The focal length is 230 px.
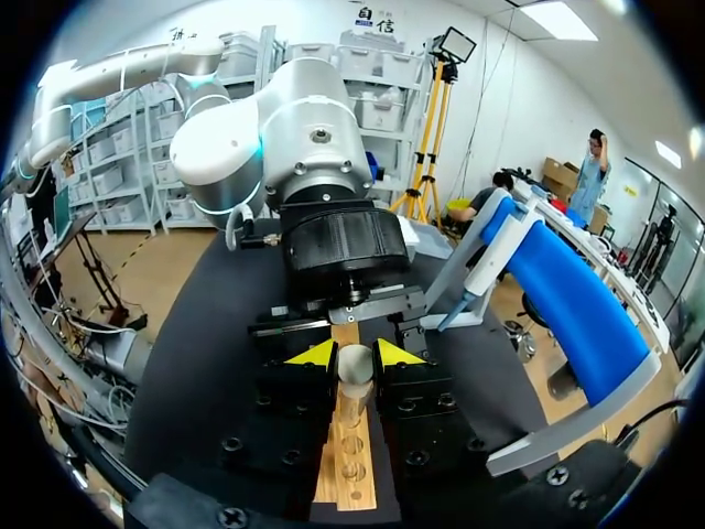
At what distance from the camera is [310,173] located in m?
0.160

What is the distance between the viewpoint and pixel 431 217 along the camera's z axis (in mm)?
2474

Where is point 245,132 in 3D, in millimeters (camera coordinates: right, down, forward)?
(-109, -121, 183)

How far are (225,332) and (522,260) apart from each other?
454mm

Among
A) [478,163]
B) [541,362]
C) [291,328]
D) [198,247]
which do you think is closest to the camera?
[291,328]

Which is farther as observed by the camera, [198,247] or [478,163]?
[478,163]

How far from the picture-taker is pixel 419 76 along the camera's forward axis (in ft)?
4.381

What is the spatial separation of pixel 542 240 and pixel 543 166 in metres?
3.354

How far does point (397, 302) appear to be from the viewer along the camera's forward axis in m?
0.166

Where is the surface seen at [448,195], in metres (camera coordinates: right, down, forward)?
(1.036, -0.701, 2.421)

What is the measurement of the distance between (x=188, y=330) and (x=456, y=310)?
0.444 m

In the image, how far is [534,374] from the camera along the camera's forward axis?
1.043m

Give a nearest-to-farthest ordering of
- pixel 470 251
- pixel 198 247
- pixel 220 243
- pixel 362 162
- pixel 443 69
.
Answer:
pixel 362 162
pixel 470 251
pixel 220 243
pixel 443 69
pixel 198 247

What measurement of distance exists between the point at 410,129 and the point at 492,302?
1.622 metres

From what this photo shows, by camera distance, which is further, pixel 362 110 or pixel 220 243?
pixel 362 110

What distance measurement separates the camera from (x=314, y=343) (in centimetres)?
36.0

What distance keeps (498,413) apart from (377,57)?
6.445ft

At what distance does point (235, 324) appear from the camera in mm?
362

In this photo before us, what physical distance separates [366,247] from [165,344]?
1.399 feet

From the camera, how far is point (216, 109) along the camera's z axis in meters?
0.176

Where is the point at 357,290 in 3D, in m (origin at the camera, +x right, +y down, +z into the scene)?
(0.000, 0.017, 0.123)

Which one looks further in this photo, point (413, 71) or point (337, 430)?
point (413, 71)

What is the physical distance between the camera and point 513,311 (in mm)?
1503
